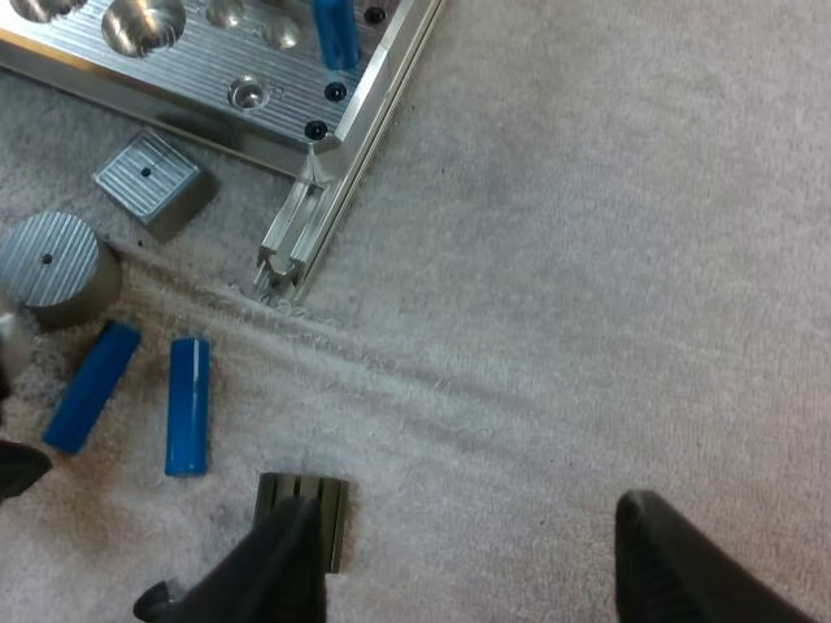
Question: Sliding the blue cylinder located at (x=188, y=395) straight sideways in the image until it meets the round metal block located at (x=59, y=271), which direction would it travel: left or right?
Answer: left

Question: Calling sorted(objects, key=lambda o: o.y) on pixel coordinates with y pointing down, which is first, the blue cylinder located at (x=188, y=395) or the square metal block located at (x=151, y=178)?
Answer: the square metal block

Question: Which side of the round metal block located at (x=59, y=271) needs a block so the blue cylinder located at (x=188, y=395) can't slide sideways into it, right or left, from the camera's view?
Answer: right

